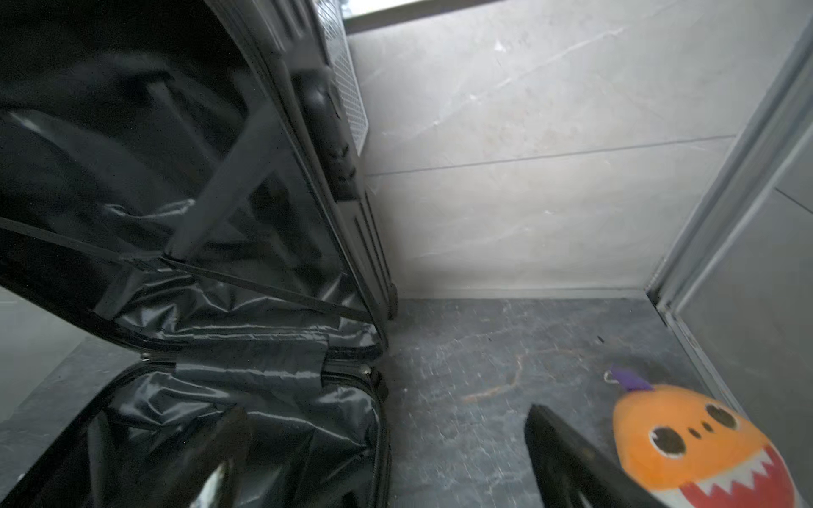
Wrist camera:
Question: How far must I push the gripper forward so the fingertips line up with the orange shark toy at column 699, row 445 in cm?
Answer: Roughly 9.2 cm

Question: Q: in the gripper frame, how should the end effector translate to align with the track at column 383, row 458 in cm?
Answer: Left: 1.3 cm / down: 20.7 cm

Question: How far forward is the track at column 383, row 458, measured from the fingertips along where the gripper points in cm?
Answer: Roughly 10.6 cm

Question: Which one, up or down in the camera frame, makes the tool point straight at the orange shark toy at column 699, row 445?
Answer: Down

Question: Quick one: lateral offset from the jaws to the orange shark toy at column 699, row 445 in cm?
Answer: Right: 26.4 cm

